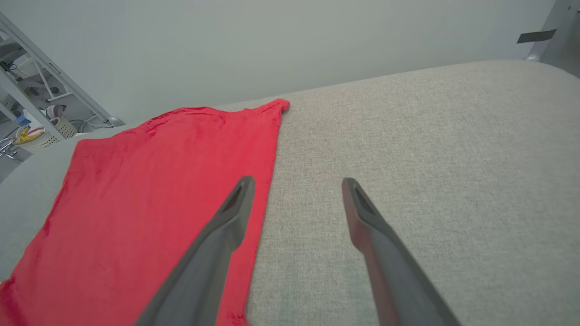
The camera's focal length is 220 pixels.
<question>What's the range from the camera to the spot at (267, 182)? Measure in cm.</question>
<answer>~24 cm.</answer>
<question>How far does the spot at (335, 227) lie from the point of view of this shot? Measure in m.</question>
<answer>~0.19 m.</answer>
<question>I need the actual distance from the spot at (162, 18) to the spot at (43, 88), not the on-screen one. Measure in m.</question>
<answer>~2.46 m.</answer>
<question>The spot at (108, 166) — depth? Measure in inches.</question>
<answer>~13 in.</answer>
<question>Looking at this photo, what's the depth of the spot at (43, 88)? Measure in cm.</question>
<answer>~190 cm.</answer>
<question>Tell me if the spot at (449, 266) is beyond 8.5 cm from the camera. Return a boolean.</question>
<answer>True</answer>
